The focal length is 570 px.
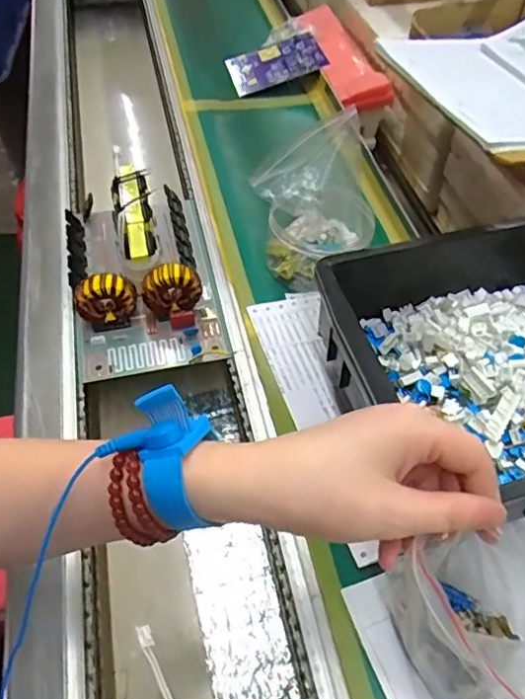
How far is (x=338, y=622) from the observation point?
13.98 inches

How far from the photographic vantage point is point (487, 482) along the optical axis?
0.838ft

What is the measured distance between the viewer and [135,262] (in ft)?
1.684

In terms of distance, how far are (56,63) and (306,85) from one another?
331 millimetres

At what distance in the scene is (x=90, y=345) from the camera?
1.654 feet

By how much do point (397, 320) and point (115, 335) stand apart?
0.804ft

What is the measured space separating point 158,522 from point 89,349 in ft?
0.921

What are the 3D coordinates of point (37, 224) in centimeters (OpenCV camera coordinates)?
(-23.0, -12.8, 58.0)

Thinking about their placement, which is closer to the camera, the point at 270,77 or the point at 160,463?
the point at 160,463

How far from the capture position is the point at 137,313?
1.718 ft

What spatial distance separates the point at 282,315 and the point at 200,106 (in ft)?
1.186

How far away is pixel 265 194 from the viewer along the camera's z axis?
1.665 ft

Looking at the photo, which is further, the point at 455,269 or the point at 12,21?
the point at 12,21

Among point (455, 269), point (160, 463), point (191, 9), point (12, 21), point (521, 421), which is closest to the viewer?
point (160, 463)

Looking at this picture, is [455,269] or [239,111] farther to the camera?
[239,111]

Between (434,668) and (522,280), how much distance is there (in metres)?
0.314

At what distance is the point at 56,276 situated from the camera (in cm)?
52.2

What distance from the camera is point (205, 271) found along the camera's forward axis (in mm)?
558

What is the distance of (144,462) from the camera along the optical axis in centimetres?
24.8

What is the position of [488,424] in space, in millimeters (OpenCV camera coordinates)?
(161, 53, 406)

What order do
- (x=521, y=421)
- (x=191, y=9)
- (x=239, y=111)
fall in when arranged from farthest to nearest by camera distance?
(x=191, y=9), (x=239, y=111), (x=521, y=421)

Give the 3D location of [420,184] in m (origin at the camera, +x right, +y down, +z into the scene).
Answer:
(0.210, -0.220, 0.761)

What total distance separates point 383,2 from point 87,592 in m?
0.867
